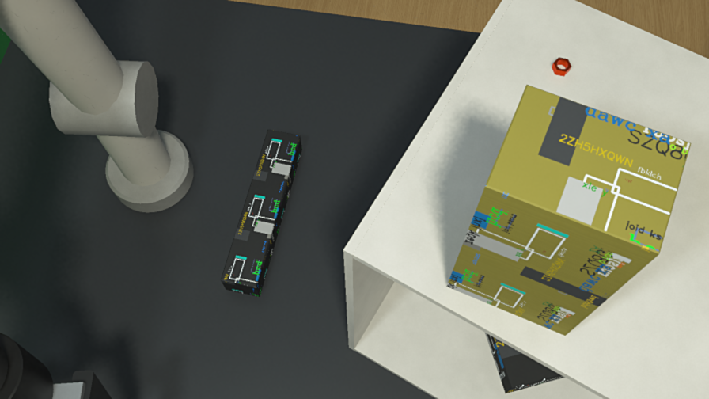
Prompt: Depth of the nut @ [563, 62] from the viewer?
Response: 576 mm

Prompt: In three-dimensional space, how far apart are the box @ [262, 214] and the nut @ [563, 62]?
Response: 402 mm

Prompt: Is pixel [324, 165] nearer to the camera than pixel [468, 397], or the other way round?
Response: pixel [468, 397]

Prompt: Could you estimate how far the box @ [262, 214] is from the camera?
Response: 839 mm

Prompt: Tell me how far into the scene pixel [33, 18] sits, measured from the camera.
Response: 538 mm

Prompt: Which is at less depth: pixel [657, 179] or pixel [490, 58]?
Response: pixel [657, 179]

